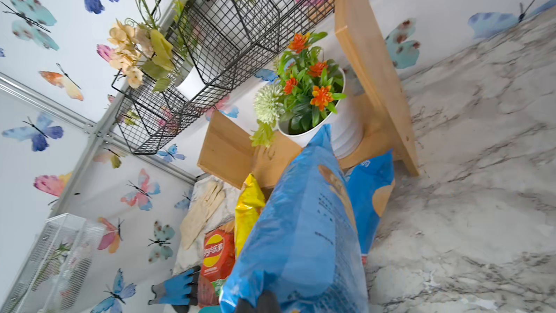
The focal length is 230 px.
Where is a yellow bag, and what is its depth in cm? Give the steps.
Location: (252, 198)
Edge pixels: (235, 250), (257, 184)
Span in the image = √((257 - 235)² + (250 - 184)²) = 70 px
Real span ≈ 13.8 cm
Distance from the camera = focal length · real span / span in the image = 230 · 13.8 / 70 = 45.3 cm
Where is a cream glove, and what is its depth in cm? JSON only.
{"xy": [203, 207], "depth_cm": 84.6}
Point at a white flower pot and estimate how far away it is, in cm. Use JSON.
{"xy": [345, 122], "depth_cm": 35.9}
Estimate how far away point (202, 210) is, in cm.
84.1
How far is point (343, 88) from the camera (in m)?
0.343
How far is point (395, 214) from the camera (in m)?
0.399
